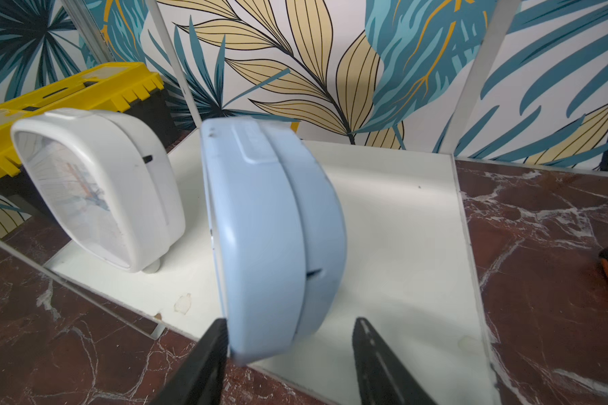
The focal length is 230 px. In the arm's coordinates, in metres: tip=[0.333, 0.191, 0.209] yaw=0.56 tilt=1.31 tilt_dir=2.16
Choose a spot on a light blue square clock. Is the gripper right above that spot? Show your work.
Light blue square clock: pixel (272, 228)
Going straight down, the gripper lands at: (290, 329)
Offset right in the image: about -0.001 m
Offset up in the image: about 0.009 m
Image right, in the arm's axes = (cos(yaw), sin(yaw)) = (cos(0.56), sin(0.56)) = (0.847, 0.531)
Image up, in the arm's axes = (-sin(yaw), cos(yaw)) = (-0.531, 0.847)
Move = offset right * image right + offset up * image up = -0.001 * (0.847, 0.531) + 0.009 * (-0.531, 0.847) = (-0.006, 0.007) m
New position = tip + move = (0.333, 0.191) + (-0.006, 0.007) = (0.327, 0.198) m
Distance to move = sqrt((-0.006)^2 + 0.007^2) = 0.009 m
Lined up (within 0.02 m)? 0.009 < 0.02, so yes
